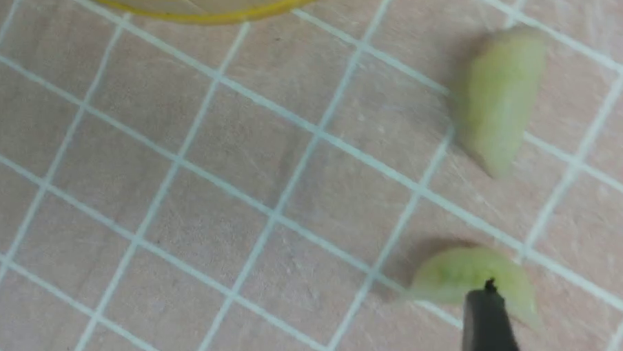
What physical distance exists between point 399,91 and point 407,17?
0.031 metres

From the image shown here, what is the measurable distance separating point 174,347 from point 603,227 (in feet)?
0.625

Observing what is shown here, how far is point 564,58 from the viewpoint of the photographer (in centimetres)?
25.0

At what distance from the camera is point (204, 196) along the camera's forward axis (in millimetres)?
277

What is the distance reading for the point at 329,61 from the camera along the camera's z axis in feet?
0.873

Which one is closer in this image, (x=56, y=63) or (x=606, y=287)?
(x=606, y=287)

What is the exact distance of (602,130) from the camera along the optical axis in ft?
0.812

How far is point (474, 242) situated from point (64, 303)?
7.27 inches

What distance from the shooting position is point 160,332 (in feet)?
0.926

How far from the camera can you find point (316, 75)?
26.7 centimetres

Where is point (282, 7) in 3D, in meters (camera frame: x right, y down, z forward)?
(-0.012, -0.070, 0.263)

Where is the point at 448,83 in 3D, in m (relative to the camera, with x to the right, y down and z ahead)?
(0.057, -0.038, 0.257)

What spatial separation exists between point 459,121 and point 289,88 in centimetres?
7.3

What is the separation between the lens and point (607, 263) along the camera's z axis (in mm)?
248

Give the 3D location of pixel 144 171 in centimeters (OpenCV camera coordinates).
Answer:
(-7.4, -0.2, 28.2)

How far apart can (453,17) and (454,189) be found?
7.1cm

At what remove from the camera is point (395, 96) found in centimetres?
26.1

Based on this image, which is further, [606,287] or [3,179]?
[3,179]

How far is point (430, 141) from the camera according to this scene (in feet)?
0.852

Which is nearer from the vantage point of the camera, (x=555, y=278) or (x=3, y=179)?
(x=555, y=278)

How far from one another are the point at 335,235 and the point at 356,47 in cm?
8.0
